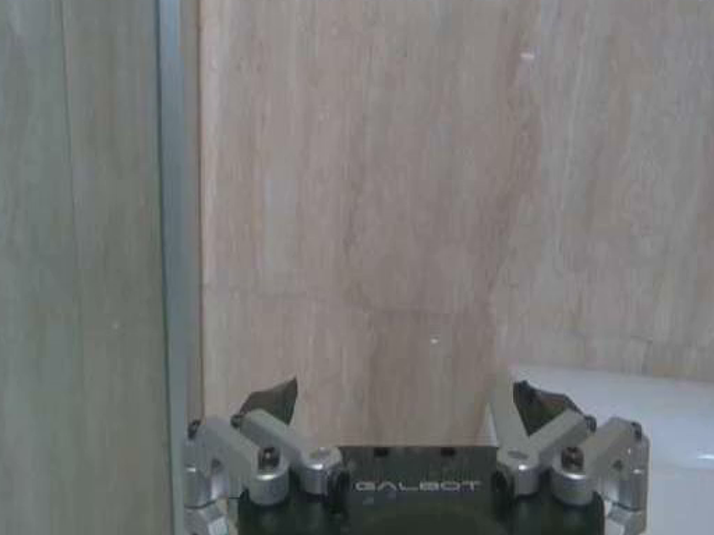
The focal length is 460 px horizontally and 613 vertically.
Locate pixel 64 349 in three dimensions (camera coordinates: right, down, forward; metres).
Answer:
(-0.378, 0.079, 0.619)

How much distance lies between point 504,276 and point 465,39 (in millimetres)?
219

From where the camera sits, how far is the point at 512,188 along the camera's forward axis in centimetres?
53.3

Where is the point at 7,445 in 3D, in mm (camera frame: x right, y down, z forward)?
(-478, 183, 663)

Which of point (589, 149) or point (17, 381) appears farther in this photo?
point (17, 381)

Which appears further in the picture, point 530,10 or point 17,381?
point 17,381

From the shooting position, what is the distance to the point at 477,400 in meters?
0.60

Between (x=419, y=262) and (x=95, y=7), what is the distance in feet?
1.40

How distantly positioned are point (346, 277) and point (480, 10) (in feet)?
0.93

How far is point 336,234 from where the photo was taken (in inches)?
22.30

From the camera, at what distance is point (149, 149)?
540 mm

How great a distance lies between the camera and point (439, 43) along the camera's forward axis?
506 millimetres

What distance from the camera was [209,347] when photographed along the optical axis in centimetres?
62.1

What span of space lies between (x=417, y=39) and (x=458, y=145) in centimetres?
10.2

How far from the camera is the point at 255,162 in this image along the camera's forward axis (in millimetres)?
557

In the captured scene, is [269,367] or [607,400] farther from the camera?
[269,367]

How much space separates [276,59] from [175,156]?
0.14 m

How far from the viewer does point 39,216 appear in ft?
1.92

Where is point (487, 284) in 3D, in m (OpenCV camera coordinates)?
(0.165, 0.017, 0.562)

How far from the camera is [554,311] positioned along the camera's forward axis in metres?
0.56

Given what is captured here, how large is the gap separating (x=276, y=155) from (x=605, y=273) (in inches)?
16.59
